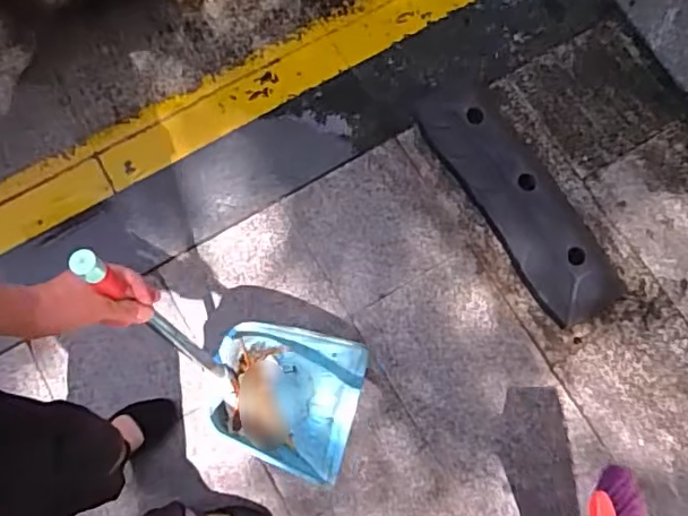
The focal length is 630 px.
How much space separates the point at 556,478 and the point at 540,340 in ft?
0.867

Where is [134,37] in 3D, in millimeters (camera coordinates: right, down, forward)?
(-481, -505, 1451)

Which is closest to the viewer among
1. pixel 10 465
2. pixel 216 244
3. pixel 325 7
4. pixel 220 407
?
pixel 10 465

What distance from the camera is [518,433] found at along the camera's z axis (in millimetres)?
1229

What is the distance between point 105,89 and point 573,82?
1055 mm

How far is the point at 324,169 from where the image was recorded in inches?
54.42

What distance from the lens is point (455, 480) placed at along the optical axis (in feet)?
3.963

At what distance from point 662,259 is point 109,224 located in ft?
3.816

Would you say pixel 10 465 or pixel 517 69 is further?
pixel 517 69

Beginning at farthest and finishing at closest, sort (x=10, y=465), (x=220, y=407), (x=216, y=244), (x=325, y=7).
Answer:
(x=325, y=7), (x=216, y=244), (x=220, y=407), (x=10, y=465)

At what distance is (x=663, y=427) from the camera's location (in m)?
1.229

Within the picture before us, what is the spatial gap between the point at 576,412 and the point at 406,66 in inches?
32.60

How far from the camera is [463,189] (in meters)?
1.348

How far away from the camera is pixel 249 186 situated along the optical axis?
1375 mm

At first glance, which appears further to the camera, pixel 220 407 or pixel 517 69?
pixel 517 69

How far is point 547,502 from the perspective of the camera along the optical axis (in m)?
1.199

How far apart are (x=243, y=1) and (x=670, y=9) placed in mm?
1002

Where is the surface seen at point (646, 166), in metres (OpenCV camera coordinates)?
(0.658, -0.198, 1.379)

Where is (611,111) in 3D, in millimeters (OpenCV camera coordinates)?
(597, -327, 1414)

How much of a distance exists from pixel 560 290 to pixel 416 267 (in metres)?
0.291

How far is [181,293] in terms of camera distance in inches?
51.39

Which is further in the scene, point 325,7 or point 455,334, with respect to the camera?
point 325,7

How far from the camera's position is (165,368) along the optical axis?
1288 millimetres
